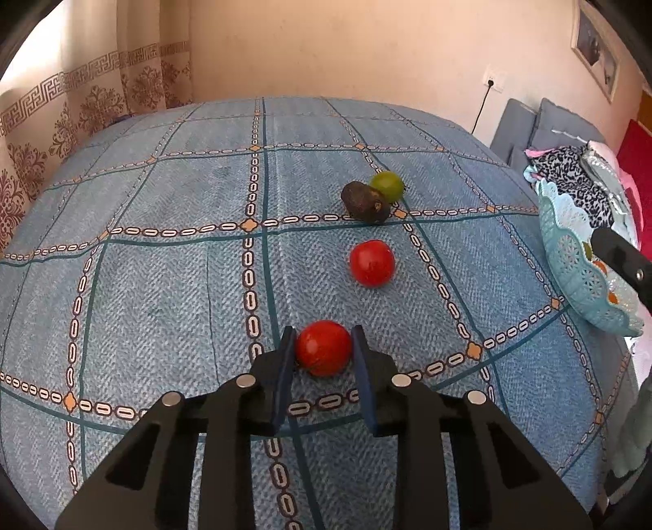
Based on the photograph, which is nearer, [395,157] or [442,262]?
[442,262]

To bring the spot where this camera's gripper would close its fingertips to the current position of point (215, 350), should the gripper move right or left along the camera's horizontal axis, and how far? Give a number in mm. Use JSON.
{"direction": "left", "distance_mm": 57}

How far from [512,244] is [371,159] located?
0.181 meters

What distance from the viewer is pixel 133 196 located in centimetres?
17.9

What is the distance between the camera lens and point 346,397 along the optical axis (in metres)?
0.112

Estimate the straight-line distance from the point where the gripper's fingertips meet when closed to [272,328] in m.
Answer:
0.027

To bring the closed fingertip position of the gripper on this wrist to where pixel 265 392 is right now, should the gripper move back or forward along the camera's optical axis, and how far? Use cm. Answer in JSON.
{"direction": "back", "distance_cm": 5.7}

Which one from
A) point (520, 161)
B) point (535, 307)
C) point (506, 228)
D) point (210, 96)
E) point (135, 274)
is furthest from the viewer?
point (520, 161)

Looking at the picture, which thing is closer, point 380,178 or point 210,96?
point 380,178

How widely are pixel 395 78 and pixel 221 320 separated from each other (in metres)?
1.282

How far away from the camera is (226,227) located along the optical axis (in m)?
0.172

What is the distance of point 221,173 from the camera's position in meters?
0.216

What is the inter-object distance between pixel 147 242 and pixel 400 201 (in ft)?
0.714

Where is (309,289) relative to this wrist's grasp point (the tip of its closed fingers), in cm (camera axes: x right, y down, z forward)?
(-0.8, -2.2, 2.0)

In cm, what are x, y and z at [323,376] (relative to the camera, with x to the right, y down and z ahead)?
(0.0, 5.4, 11.8)

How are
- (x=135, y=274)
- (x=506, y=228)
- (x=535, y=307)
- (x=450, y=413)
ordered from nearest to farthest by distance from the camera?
(x=450, y=413) → (x=135, y=274) → (x=535, y=307) → (x=506, y=228)

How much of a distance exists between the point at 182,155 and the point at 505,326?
351 mm

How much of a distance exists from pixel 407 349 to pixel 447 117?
4.763 feet

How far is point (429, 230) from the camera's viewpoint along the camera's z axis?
0.198m

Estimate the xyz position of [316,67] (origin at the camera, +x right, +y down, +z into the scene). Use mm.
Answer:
(-30, -886, 839)

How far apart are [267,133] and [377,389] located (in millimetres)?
305

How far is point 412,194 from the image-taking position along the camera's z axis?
0.754ft

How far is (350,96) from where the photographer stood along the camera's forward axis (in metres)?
0.973

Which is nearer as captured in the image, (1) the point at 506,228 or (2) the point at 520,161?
(1) the point at 506,228

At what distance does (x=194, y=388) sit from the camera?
10.3cm

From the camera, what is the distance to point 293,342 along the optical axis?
10.9 cm

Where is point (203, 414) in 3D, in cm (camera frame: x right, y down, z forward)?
(-3.7, 4.5, 6.1)
